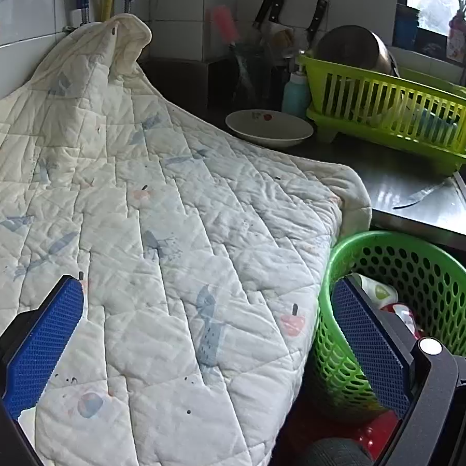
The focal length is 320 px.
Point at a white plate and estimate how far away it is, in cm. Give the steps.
Position in the image: (276, 129)
Opposite edges: (228, 115), (305, 139)
Span in the image = sqrt((305 - 228)^2 + (139 - 115)^2) = 81 px
Physical span ≈ 17.3 cm
Distance from the camera = focal length * physical span / span in the image = 320 * 17.3 / 81 = 68.3 cm
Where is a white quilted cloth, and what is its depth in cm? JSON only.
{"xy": [198, 237], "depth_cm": 37.2}
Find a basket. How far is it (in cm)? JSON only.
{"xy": [419, 113], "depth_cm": 53.2}
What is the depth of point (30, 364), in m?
0.070
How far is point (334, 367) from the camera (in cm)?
33.6
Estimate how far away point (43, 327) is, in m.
0.083
